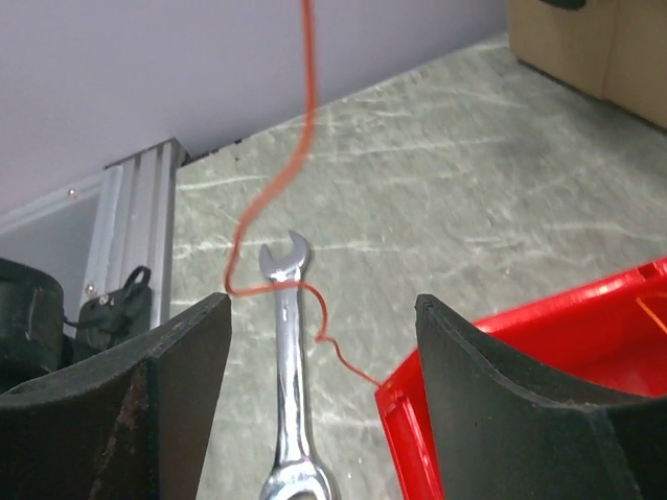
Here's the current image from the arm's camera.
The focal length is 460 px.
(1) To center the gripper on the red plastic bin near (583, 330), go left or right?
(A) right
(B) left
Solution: A
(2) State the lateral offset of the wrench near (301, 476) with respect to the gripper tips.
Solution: 1.7cm left
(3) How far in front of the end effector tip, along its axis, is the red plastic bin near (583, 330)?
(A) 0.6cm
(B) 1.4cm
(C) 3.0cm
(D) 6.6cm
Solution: C
